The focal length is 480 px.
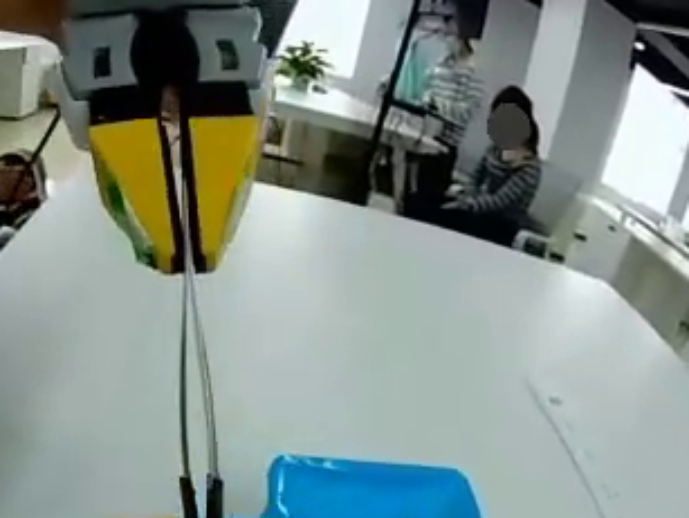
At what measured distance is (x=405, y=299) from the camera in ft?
1.86

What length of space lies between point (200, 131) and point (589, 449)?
18.56 inches

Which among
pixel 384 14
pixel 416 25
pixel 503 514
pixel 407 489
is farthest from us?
pixel 384 14

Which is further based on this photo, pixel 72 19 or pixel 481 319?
pixel 481 319

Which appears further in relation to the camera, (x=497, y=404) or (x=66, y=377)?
(x=497, y=404)

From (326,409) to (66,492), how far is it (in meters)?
0.20

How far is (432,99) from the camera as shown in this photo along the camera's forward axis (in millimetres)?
1991

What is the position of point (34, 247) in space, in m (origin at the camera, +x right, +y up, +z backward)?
(-0.304, 0.017, -0.399)

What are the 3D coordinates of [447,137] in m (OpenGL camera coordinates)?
(0.575, 0.642, -2.460)

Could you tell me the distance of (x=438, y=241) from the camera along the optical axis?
83.0cm

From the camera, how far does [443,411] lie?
1.286 feet

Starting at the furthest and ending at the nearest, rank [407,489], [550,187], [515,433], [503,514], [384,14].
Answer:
1. [384,14]
2. [550,187]
3. [515,433]
4. [503,514]
5. [407,489]

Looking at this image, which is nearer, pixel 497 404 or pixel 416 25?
pixel 497 404

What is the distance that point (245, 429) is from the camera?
0.975 feet

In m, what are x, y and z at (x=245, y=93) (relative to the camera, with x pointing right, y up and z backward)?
(-0.029, 0.054, -0.144)

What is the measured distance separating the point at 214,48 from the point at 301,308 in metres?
0.33

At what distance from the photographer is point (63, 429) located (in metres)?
0.24

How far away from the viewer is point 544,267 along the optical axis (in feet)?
3.11

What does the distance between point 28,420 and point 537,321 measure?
2.109 feet

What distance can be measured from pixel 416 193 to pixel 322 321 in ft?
6.75

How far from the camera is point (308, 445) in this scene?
1.003 feet

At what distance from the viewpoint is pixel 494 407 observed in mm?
426

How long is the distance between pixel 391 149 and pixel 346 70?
225.1cm
